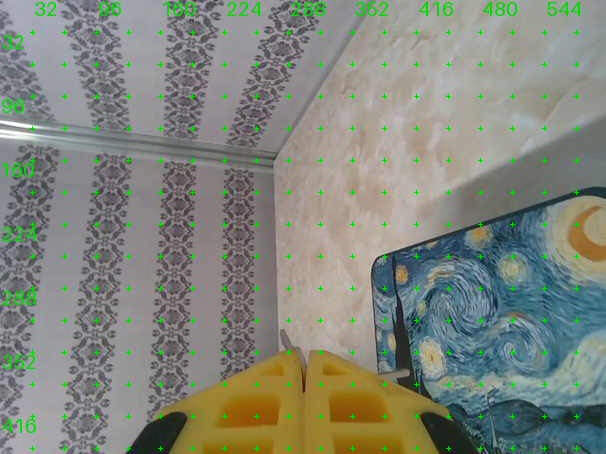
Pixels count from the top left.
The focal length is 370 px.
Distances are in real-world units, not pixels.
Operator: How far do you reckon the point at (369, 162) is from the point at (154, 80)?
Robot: Straight line: 42.1 centimeters.
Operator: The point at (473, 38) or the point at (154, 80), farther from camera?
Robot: The point at (154, 80), by depth.
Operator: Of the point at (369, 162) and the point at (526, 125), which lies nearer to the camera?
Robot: I'd say the point at (526, 125).
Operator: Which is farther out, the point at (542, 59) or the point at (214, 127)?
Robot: That would be the point at (214, 127).
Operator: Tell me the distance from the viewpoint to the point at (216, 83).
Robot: Roughly 64.5 centimeters from the viewpoint.
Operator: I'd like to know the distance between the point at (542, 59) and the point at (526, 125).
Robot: approx 4.2 centimeters
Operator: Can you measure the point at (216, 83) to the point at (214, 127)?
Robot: That's roughly 14.4 centimeters.
